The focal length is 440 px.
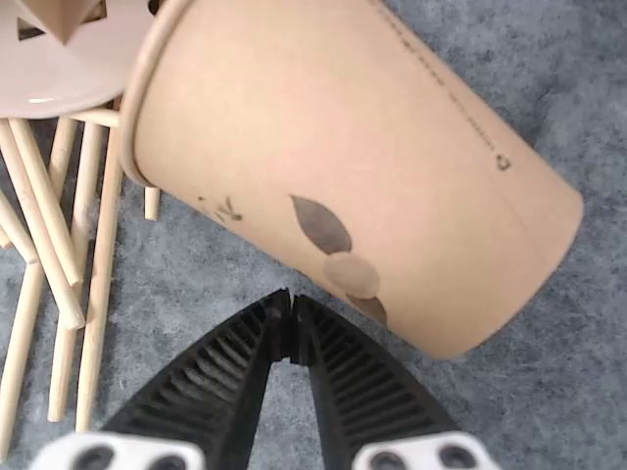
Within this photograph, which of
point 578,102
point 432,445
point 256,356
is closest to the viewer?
point 432,445

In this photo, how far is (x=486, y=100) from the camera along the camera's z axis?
0.147 m

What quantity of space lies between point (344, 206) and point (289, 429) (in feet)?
0.272

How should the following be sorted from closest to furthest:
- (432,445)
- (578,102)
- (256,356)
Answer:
(432,445), (256,356), (578,102)

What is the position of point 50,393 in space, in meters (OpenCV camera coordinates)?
(-0.087, 0.050, 0.140)

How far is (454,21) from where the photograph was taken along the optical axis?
15.1 centimetres

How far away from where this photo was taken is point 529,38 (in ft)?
0.483

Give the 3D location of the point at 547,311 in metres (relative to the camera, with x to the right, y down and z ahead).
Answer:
(0.068, 0.023, 0.135)

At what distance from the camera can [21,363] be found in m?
0.145

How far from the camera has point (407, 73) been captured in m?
0.086

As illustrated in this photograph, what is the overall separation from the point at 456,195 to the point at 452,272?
0.016m

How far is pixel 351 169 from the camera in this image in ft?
0.285

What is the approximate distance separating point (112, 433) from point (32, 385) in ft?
0.295

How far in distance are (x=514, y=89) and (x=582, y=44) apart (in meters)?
0.027

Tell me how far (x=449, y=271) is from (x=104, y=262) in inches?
4.34

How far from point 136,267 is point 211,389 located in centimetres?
7.1

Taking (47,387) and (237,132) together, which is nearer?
(237,132)

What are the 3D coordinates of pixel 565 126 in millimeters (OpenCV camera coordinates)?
(78, -35, 142)

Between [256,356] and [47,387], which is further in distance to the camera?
[47,387]

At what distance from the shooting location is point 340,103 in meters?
0.084

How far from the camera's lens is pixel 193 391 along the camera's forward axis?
9.0 centimetres

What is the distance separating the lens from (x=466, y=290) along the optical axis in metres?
0.092
